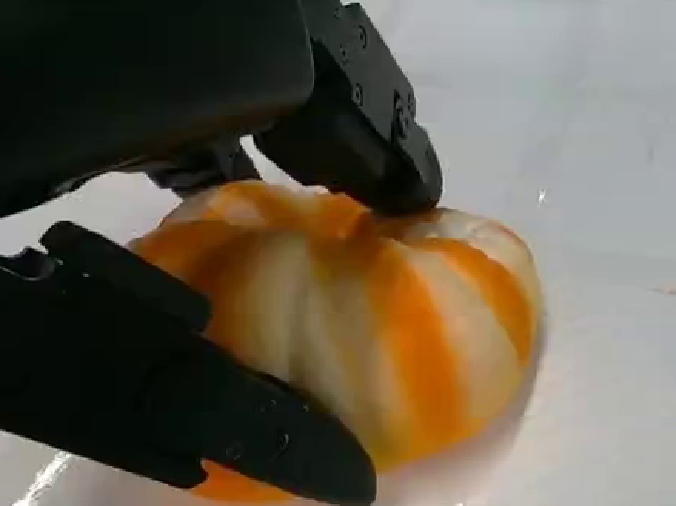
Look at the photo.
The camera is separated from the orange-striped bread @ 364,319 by 12cm.
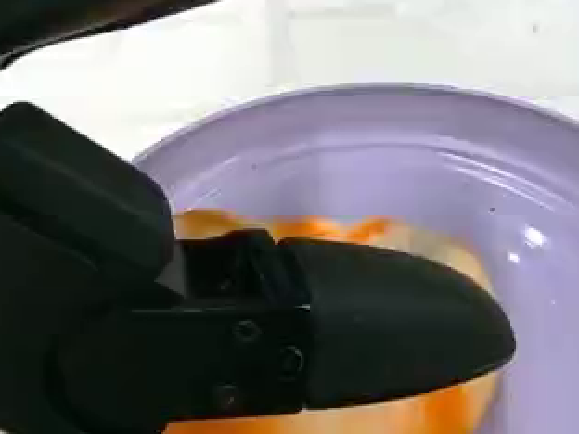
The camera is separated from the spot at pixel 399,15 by 38cm.
